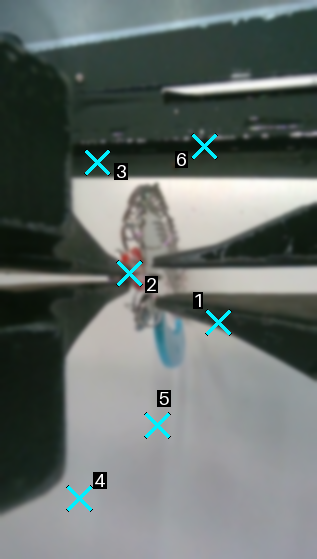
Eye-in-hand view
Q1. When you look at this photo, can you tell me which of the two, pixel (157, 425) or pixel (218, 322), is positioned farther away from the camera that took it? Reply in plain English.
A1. Farther: pixel (157, 425)

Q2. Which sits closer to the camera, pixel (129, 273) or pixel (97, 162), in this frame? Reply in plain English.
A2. Pixel (129, 273) is the nearer one.

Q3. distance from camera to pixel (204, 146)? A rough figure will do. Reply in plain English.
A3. Somewhere near 310 mm.

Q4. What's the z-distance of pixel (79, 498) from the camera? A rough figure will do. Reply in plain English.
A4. Somewhere near 355 mm.

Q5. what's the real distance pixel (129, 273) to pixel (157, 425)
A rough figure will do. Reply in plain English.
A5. I'd say 252 mm.

